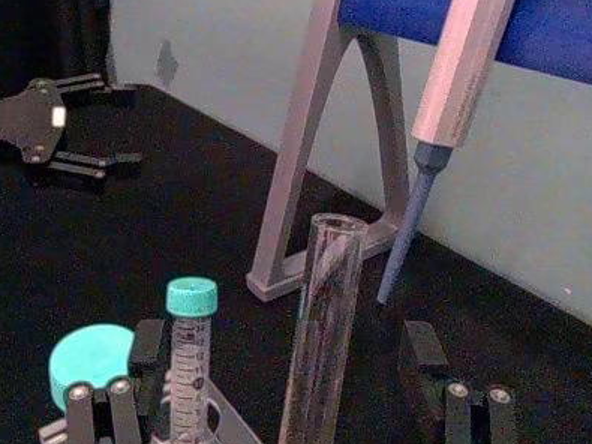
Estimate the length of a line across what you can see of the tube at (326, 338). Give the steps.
Physical span ≈ 1.8 cm
Opposite edges: (295, 334), (350, 342)
Apparent span = √((350 − 295)² + (342 − 334)²) = 56 px
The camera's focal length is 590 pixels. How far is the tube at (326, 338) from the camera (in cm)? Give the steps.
Depth = focal length × physical span ÷ apparent span = 590 × 1.8 ÷ 56 = 19.0 cm
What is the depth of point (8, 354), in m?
0.383
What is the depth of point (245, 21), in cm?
70.1
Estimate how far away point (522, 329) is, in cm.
41.6
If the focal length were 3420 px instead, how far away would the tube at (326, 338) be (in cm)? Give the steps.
Depth = focal length × physical span ÷ apparent span = 3420 × 1.8 ÷ 56 = 109.9 cm
